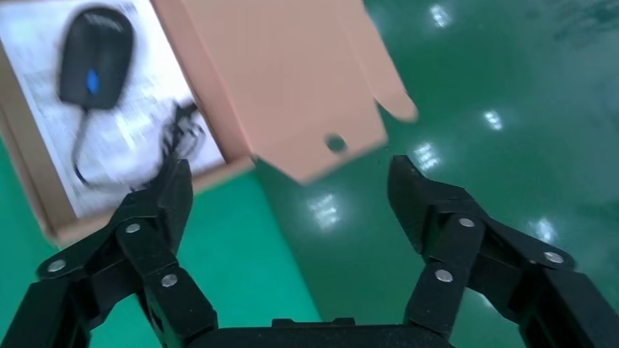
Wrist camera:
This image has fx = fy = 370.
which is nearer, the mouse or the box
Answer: the mouse
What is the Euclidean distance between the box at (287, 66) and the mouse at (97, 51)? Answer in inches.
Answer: about 7.4 inches
